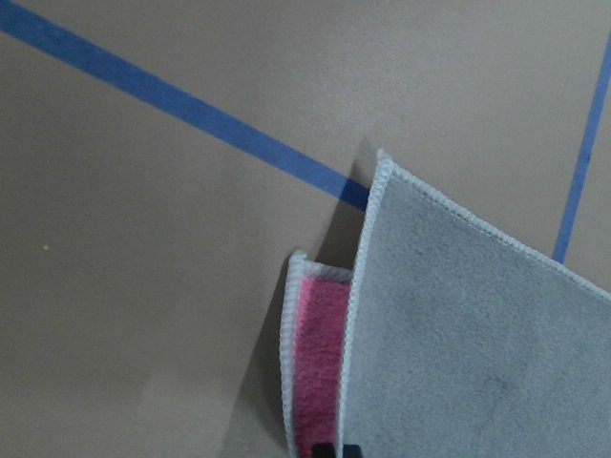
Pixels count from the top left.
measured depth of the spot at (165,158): 16.0cm.
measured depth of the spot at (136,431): 15.9cm.
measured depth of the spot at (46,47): 14.4cm.
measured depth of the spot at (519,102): 23.2cm.
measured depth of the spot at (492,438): 22.0cm.
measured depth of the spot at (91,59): 14.9cm.
